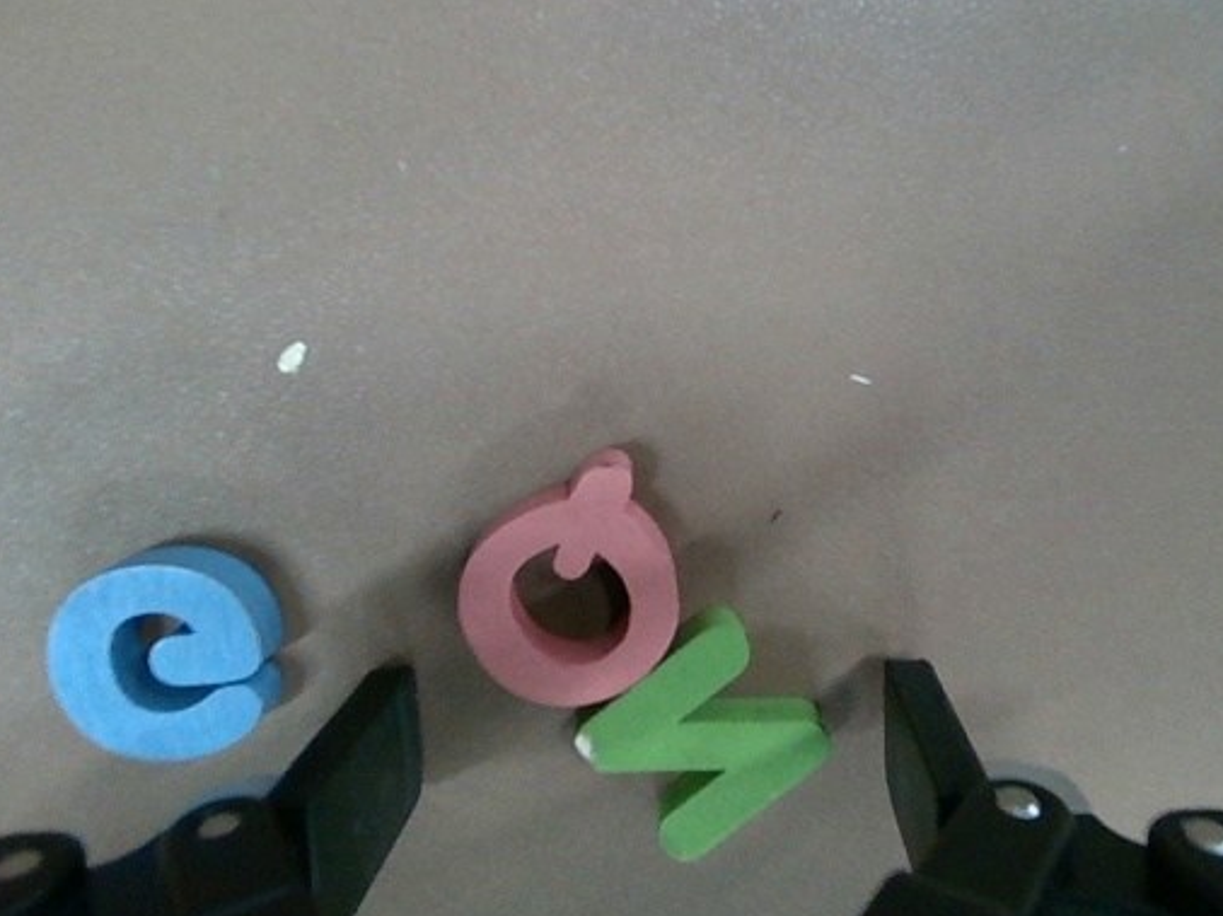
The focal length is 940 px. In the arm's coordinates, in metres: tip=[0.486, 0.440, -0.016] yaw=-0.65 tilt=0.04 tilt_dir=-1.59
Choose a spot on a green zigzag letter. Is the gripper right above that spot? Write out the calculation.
Green zigzag letter: at (740, 750)
Where the gripper would land: (649, 689)
Offset right in the image ~ 0.015 m
Offset up in the image ~ -0.001 m
Image right, in the arm's axes = (cos(yaw), sin(yaw)) = (cos(-0.65), sin(-0.65)) = (0.796, -0.605)
Image up, in the arm's axes = (-sin(yaw), cos(yaw)) = (0.605, 0.796)
Move = offset right * image right + offset up * image up = 0.015 * (0.796, -0.605) + (-0.001) * (0.605, 0.796) = (0.011, -0.010) m
New position = tip + move = (0.486, 0.440) + (0.011, -0.010) = (0.497, 0.430) m
Length of the move = sqrt(0.011**2 + (-0.010)**2) = 0.015 m
Lined up (within 0.02 m)? 0.015 < 0.02, so yes
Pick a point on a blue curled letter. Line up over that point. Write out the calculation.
Blue curled letter: at (182, 697)
Where the gripper would land: (649, 689)
Offset right in the image ~ -0.071 m
Offset up in the image ~ 0.010 m
Image right, in the arm's axes = (cos(yaw), sin(yaw)) = (cos(-0.65), sin(-0.65)) = (0.796, -0.605)
Image up, in the arm's axes = (-sin(yaw), cos(yaw)) = (0.605, 0.796)
Move = offset right * image right + offset up * image up = -0.071 * (0.796, -0.605) + 0.010 * (0.605, 0.796) = (-0.050, 0.051) m
New position = tip + move = (0.486, 0.440) + (-0.050, 0.051) = (0.436, 0.491) m
Length of the move = sqrt((-0.050)**2 + 0.051**2) = 0.071 m
Lined up before the move (within 0.02 m)? 0.071 >= 0.02, so no
